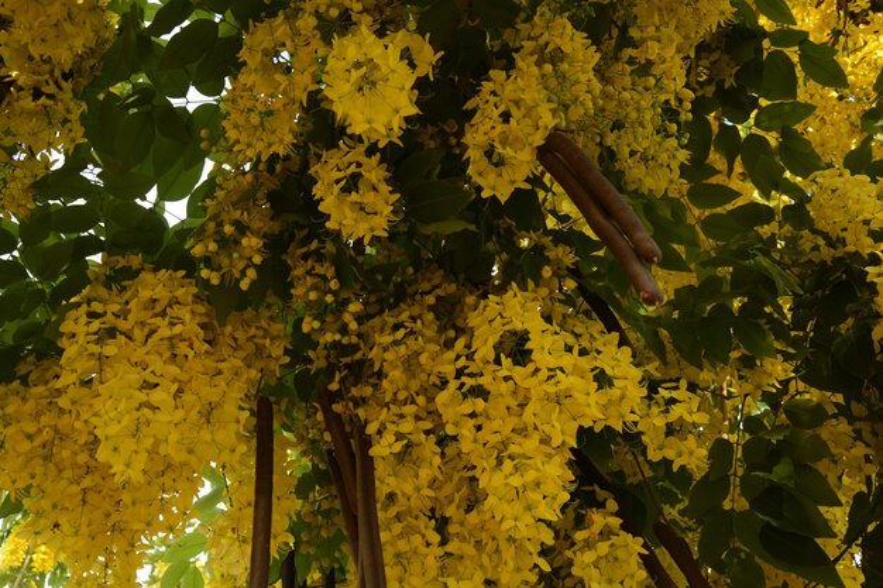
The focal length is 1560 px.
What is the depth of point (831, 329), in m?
2.969
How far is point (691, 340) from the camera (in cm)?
285.9
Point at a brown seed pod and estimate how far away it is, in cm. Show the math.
Location: (605, 195)
Edges: (552, 131), (658, 261)
Size in pixels = √((658 - 552)² + (261 - 131)²) = 168 px
Physical size ≈ 24.2 cm
Distance from the camera = focal length × physical size / size in pixels = 1560 × 24.2 / 168 = 224.7 cm
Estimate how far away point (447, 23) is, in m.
2.489
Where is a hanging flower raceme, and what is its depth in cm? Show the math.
Location: (508, 129)
Edges: (490, 196), (526, 58)
Size in pixels = √((526 - 490)² + (196 - 58)²) = 143 px
Physical size ≈ 22.0 cm
Distance from the camera = focal length × physical size / size in pixels = 1560 × 22.0 / 143 = 240.0 cm
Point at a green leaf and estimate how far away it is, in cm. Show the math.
Location: (436, 200)
Edges: (406, 205), (473, 195)
Size in pixels = √((473 - 406)² + (205 - 195)²) = 68 px
Physical size ≈ 10.6 cm
Distance from the camera = focal length × physical size / size in pixels = 1560 × 10.6 / 68 = 243.2 cm
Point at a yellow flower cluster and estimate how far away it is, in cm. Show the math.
Location: (272, 85)
Edges: (246, 161), (299, 10)
Size in pixels = √((299 - 246)² + (161 - 10)²) = 160 px
Physical size ≈ 25.7 cm
Distance from the camera = focal length × physical size / size in pixels = 1560 × 25.7 / 160 = 250.6 cm
